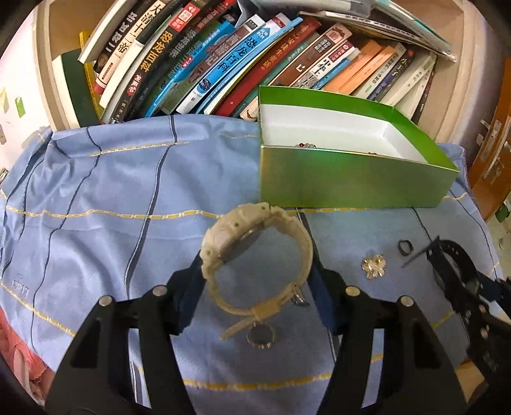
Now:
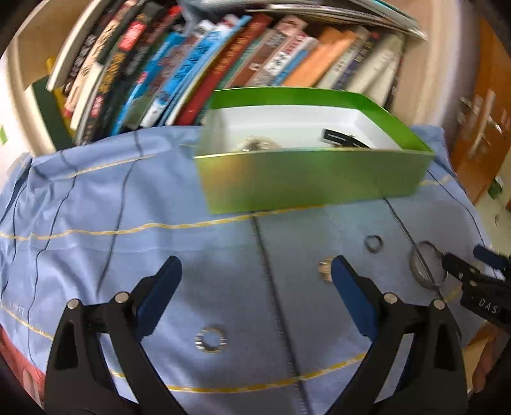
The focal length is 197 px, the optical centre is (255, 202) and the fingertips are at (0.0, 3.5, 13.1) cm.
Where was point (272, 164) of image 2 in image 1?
[322, 162]
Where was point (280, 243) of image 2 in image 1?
[326, 240]
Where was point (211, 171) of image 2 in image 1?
[271, 162]
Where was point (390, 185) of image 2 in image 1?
[417, 196]
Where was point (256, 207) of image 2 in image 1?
[303, 204]
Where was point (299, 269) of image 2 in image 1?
[342, 266]
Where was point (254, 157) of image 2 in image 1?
[309, 153]
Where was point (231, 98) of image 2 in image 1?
[277, 96]
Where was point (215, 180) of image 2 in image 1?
[272, 172]
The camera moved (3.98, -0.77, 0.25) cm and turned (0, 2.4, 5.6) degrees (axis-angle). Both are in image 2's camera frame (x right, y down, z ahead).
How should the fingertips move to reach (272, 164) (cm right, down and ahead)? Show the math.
In image 1: (322, 162)
Lens distortion: too large to triangulate
Estimated depth ≈ 15.6 cm
Right of the camera = (x - centre x) · depth / focal length = (272 - 255) · 15.6 / 197 = 1.3 cm
Down from the camera = (y - centre y) · depth / focal length = (164 - 202) · 15.6 / 197 = -3.0 cm
From the fingertips = (right, down, depth) - fingertips = (1.3, -3.0, 15.6) - (0.0, 3.5, 13.1) = (1.3, -6.5, 2.5) cm
Between the fingers? no
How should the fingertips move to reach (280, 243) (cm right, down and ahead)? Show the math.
In image 1: (326, 240)
Lens distortion: too large to triangulate
Estimated depth ≈ 17.4 cm
Right of the camera = (x - centre x) · depth / focal length = (280 - 255) · 17.4 / 197 = 2.2 cm
Down from the camera = (y - centre y) · depth / focal length = (243 - 202) · 17.4 / 197 = 3.6 cm
From the fingertips = (right, down, depth) - fingertips = (2.2, 3.6, 17.4) - (0.0, 3.5, 13.1) = (2.2, 0.1, 4.3) cm
Between the fingers? no
